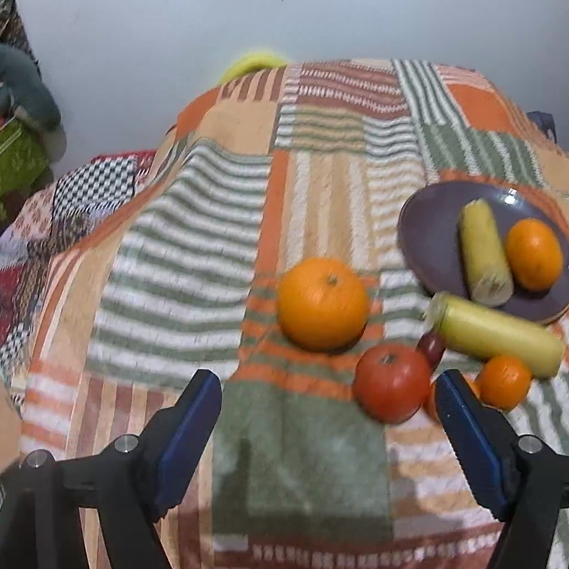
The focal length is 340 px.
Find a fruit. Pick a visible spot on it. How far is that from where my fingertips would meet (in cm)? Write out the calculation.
Where the fingertips would meet: pixel (328, 373), depth ≈ 13.1 cm
Fruit: pixel (320, 295), depth ≈ 22.5 cm
Ahead = object depth - fingertip depth = 22.5 - 13.1 = 9.4 cm
Right of the fingertips ≈ -0.5 cm
Down from the fingertips ≈ -2.7 cm
Distance = sqrt(ahead^2 + right^2 + down^2) = sqrt(9.4^2 + (-0.5)^2 + (-2.7)^2) = 9.8 cm
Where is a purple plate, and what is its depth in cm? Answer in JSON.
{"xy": [428, 217], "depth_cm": 32.5}
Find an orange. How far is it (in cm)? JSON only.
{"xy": [534, 253], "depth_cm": 25.0}
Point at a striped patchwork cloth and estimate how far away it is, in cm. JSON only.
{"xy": [320, 524], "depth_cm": 14.9}
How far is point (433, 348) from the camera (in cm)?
22.2
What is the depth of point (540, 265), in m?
0.249
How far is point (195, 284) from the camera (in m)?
0.268
